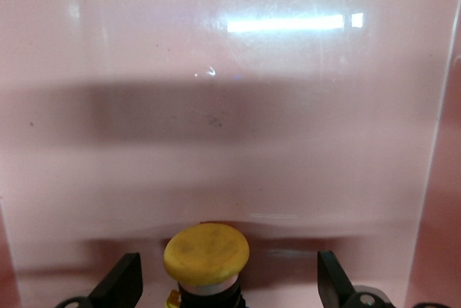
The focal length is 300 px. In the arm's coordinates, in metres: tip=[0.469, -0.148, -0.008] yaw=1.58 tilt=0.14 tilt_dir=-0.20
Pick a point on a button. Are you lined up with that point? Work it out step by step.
Button: pixel (206, 254)
Where the gripper would land: (230, 257)
Offset right in the picture: about -0.009 m
Offset up in the picture: about 0.016 m
Picture right, in the arm's axes = (cos(yaw), sin(yaw)) = (cos(1.58), sin(1.58)) = (-0.009, 1.000)
Picture up, in the arm's axes = (-sin(yaw), cos(yaw)) = (-1.000, -0.009)
Move = offset right * picture right + offset up * picture up = -0.009 * (-0.009, 1.000) + 0.016 * (-1.000, -0.009) = (-0.016, -0.009) m
Goal = tip + move = (0.469, -0.148) + (-0.016, -0.009) = (0.453, -0.157) m
Length of the move = sqrt((-0.016)^2 + (-0.009)^2) = 0.018 m
Lined up (within 0.02 m)? 0.018 < 0.02, so yes
